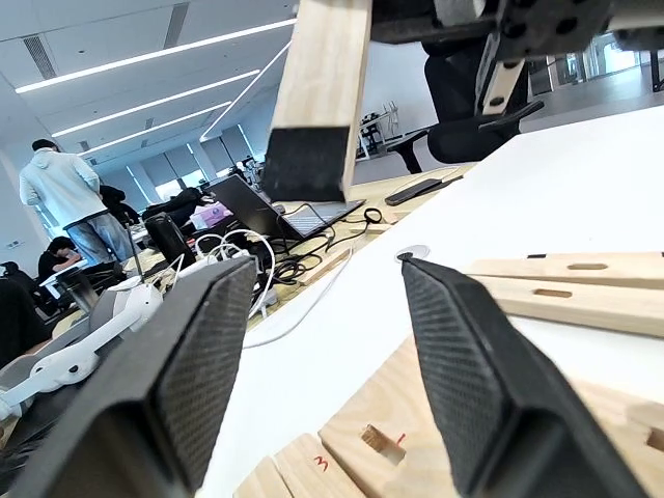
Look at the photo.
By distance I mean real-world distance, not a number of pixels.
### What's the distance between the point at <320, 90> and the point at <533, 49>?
About 0.091 m, straight-line.

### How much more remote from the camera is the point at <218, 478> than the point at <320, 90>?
It's 0.173 m farther away.

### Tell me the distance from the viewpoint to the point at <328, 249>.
Around 0.758 m.

